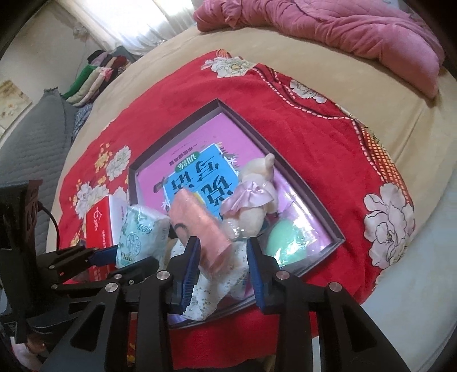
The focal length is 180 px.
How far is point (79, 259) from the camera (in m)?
0.130
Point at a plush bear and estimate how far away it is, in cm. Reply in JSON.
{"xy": [243, 211], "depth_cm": 15.8}
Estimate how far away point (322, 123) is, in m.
0.219
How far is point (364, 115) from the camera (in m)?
0.198
